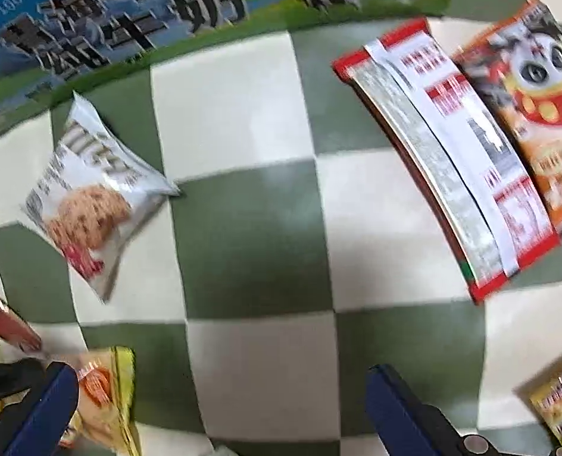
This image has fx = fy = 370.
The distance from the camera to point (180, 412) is 0.185 m.
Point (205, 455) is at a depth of 0.182 m.
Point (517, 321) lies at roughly 0.152 m from the camera.
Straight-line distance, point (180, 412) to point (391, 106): 0.200 m.
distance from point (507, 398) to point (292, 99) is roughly 0.189 m
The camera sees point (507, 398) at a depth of 0.150 m.
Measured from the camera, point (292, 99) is 0.177 m away.
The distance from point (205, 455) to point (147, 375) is 0.060 m.
